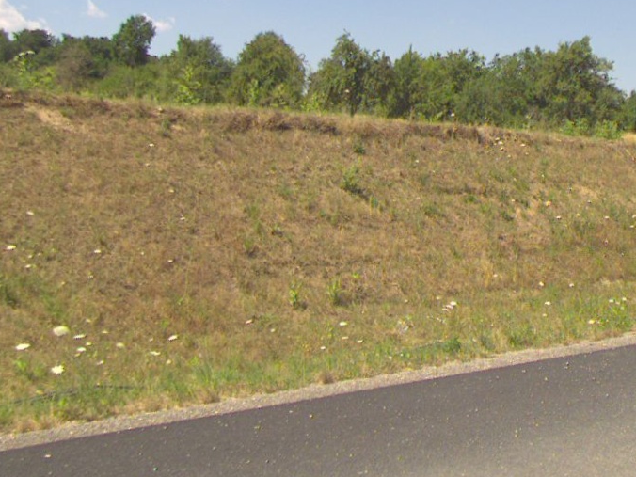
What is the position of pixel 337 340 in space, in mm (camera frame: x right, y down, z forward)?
(239, 1136, 10999)

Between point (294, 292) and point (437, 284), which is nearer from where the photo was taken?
point (294, 292)

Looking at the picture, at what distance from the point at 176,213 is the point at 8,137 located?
240 centimetres

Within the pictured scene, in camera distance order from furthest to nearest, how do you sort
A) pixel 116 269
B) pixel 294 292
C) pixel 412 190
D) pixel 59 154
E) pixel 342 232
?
pixel 412 190 → pixel 342 232 → pixel 59 154 → pixel 294 292 → pixel 116 269

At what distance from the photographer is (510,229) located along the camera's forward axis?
627 inches

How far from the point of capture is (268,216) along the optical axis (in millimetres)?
13389

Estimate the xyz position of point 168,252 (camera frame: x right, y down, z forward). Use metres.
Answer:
(-1.86, 0.16, 11.89)

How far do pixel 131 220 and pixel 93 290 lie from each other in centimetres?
161

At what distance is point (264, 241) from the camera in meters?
12.9

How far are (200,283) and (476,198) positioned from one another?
656 cm

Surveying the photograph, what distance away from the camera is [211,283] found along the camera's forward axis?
11.6 meters

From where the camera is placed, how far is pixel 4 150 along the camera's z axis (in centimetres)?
1238

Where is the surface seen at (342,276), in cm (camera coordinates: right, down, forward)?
(35, 49, 1276)

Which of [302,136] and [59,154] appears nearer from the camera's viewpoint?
[59,154]

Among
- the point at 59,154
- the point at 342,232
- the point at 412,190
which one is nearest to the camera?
the point at 59,154

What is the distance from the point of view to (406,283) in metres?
13.1

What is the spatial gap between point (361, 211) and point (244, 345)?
4.65 m

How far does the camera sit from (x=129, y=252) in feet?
38.0

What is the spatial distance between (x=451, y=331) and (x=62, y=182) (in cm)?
534

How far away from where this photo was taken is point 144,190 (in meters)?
12.1

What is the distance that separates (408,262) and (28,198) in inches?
212

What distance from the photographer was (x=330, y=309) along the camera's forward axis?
1197 centimetres
